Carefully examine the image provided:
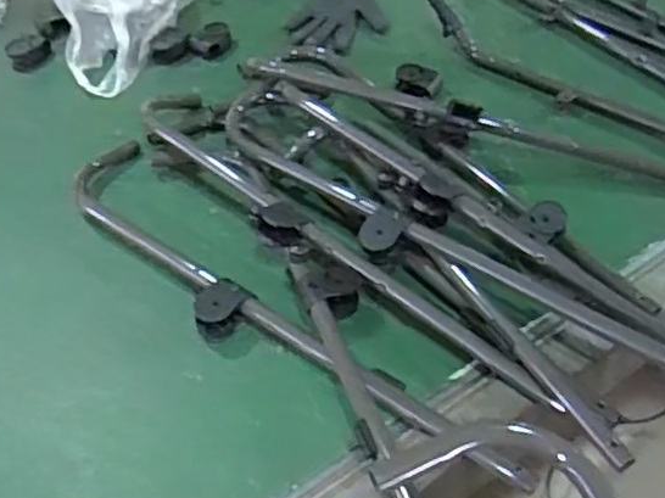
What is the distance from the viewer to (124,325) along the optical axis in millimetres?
775

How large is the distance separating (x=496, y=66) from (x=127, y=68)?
1.698 feet

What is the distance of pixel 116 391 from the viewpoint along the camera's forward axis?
72.7cm

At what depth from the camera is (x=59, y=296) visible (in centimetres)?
81.1

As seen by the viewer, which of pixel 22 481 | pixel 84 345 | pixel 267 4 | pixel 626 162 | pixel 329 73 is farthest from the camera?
pixel 267 4

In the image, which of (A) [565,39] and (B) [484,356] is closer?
(B) [484,356]

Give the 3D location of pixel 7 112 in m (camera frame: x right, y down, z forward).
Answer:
(-0.436, -0.182, 1.050)

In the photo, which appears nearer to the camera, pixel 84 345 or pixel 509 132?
pixel 84 345

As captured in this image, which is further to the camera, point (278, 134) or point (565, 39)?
point (565, 39)

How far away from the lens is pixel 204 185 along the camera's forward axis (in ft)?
3.05

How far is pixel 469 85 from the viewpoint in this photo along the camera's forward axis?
3.380ft

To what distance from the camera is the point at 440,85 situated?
1031 millimetres

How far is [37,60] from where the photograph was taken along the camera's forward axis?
1126mm

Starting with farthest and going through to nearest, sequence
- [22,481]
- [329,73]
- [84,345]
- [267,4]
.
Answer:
1. [267,4]
2. [329,73]
3. [84,345]
4. [22,481]

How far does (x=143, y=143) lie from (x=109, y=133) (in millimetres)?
60

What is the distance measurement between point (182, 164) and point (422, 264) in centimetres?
34.6

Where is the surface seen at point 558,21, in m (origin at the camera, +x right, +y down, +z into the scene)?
(0.338, -0.340, 1.151)

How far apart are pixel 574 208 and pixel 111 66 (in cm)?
66.3

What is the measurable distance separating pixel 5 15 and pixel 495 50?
2.478 ft

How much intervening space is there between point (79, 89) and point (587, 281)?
2.382 ft

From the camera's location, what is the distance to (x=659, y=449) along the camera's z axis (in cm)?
164.2

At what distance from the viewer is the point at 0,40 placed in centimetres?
114.8

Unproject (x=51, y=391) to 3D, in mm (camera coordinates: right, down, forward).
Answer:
(-267, 136, 731)
